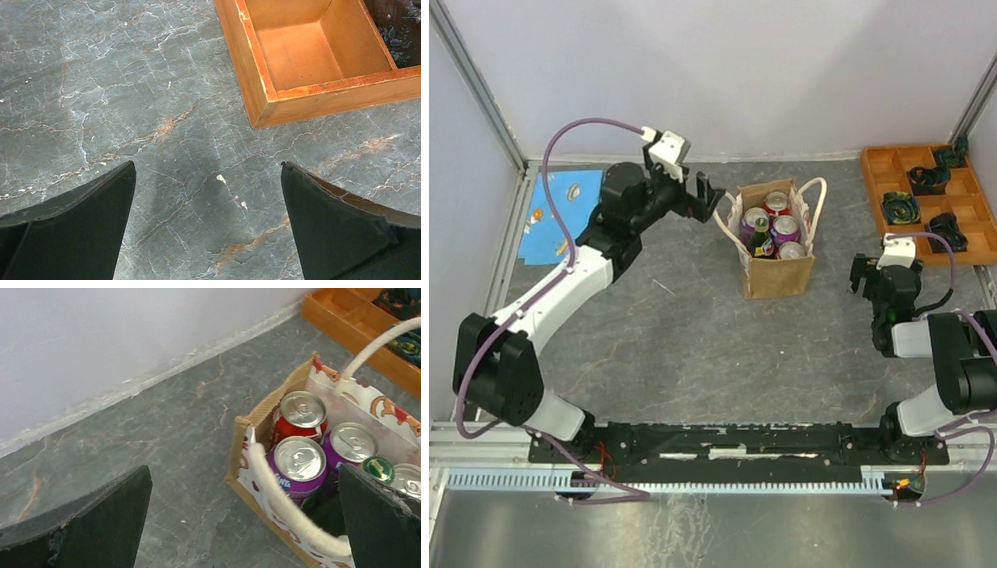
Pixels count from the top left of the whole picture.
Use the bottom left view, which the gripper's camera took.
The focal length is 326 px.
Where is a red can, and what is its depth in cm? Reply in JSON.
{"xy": [301, 411], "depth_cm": 37.3}
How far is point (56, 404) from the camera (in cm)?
44.7
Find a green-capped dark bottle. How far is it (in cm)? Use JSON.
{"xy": [378, 469], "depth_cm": 25.0}
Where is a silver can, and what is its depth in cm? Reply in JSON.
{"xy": [412, 483], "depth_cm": 32.6}
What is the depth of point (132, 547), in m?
0.124
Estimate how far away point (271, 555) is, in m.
0.391
